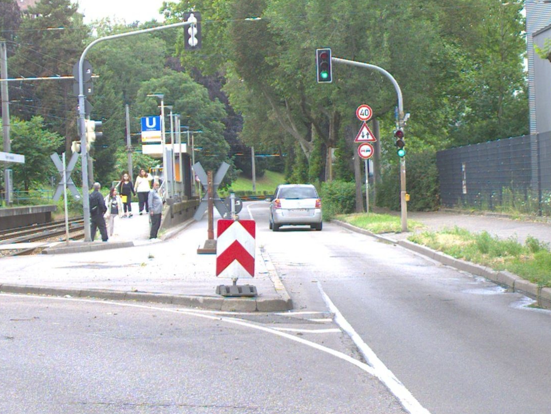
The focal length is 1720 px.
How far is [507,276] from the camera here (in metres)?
28.6

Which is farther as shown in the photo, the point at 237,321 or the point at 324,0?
the point at 324,0

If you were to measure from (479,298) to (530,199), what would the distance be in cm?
3118

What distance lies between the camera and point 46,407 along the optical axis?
39.0 feet

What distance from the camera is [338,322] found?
19.9 metres

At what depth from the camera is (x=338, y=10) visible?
222 feet

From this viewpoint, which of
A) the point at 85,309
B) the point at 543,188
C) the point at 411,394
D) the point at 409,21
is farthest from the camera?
the point at 409,21

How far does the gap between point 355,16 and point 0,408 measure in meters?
55.4

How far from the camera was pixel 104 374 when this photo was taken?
14.0 metres

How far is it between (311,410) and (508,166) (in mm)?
48374

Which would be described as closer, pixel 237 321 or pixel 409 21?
pixel 237 321

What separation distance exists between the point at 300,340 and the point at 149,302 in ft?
17.4

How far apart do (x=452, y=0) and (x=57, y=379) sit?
202 feet

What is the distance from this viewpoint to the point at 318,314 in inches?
833

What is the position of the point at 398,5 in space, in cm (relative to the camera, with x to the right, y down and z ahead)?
(475, -773, 6672)

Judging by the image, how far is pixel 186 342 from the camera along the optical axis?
17.2 meters

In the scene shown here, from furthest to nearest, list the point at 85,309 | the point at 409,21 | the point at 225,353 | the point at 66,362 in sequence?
the point at 409,21 → the point at 85,309 → the point at 225,353 → the point at 66,362

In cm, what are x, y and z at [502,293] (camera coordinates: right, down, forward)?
(335, 128, 2558)

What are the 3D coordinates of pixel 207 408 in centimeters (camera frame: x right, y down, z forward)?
(-47, 139, 1190)

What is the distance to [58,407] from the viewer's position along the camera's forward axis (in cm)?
1190

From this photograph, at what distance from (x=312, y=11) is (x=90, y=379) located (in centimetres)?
5498

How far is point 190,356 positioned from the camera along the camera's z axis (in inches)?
615
